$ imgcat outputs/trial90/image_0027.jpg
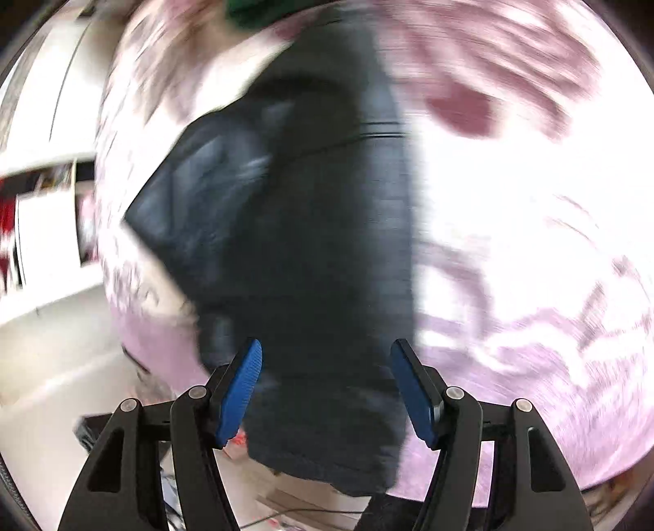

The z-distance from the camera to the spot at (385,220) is nineteen centimetres.
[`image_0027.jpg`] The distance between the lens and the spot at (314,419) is twenty-six centimetres.
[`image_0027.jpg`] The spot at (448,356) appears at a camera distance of twenty-four centimetres.
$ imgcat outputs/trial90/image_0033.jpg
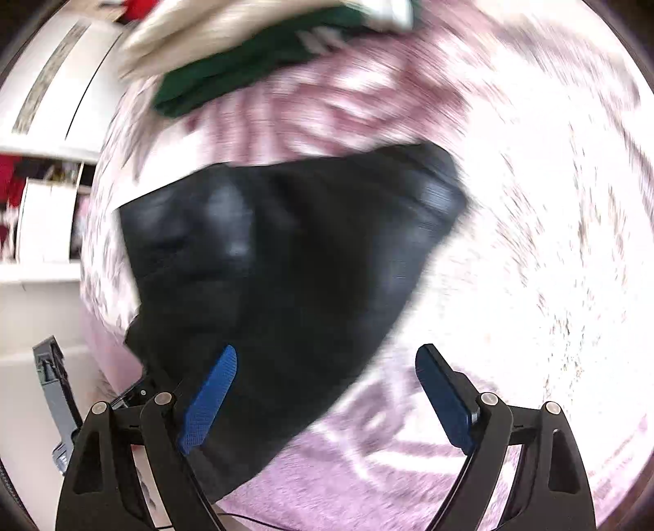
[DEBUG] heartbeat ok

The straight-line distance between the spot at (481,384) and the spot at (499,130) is thirty-three centimetres.
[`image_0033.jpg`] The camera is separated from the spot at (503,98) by twenty-three centimetres.
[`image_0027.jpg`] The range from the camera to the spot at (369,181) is nineteen centimetres.
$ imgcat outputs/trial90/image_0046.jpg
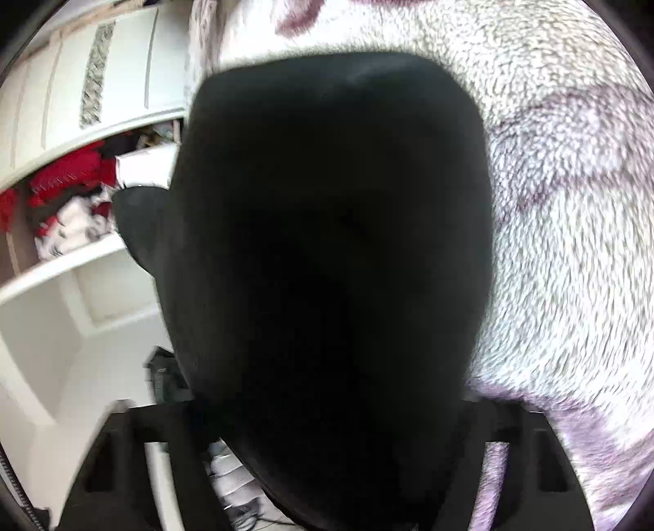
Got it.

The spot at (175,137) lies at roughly one hundred sixteen centimetres from the camera.
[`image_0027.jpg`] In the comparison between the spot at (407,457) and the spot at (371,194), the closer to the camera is the spot at (371,194).
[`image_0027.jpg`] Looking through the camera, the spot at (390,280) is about twenty-one centimetres away.
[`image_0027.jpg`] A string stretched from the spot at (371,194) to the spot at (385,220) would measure two centimetres.
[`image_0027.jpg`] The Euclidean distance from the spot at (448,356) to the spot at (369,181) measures nineteen centimetres.
